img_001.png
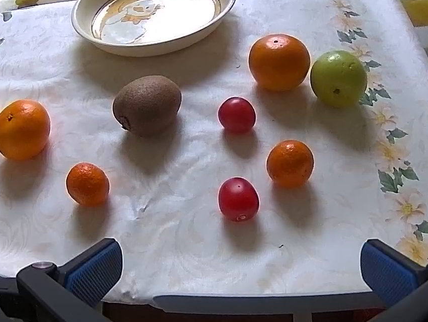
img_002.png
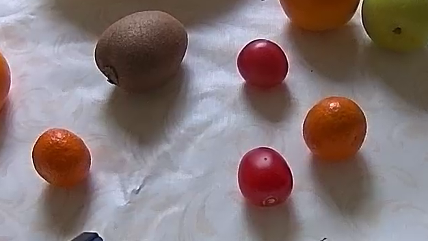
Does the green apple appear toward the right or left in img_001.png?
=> right
